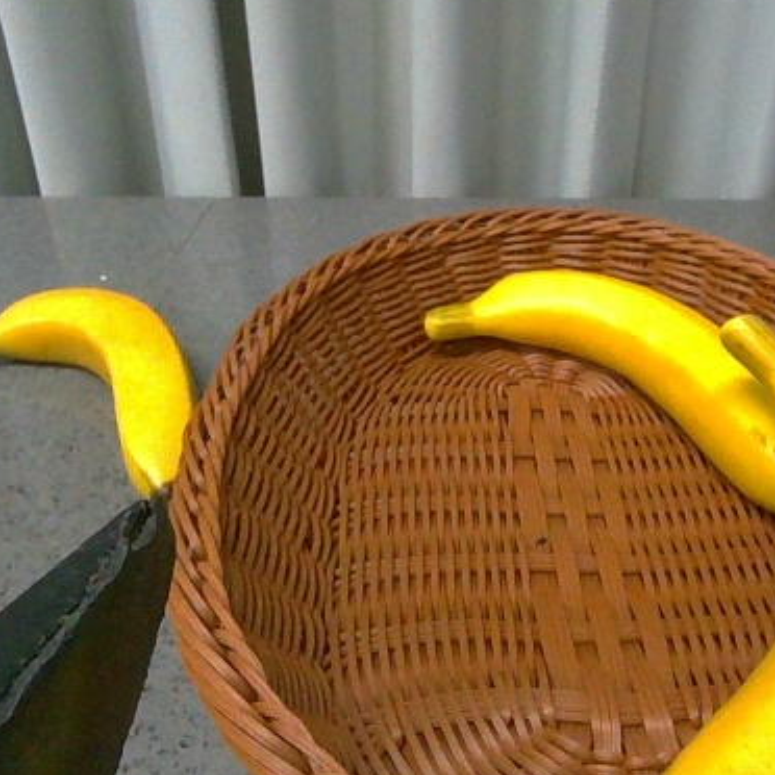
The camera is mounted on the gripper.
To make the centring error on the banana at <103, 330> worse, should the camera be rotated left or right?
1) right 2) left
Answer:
1)
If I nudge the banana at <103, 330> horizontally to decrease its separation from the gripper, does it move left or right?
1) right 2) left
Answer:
1)
